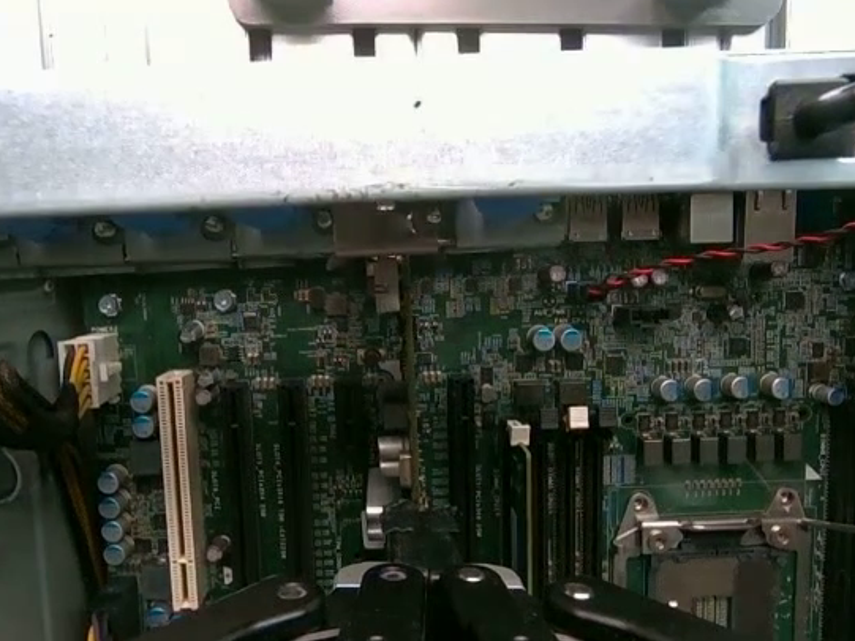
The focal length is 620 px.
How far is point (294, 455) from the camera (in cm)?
23.0
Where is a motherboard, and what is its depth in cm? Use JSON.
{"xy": [613, 425], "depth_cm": 21.3}
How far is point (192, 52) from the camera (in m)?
0.234
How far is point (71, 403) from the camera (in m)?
0.185
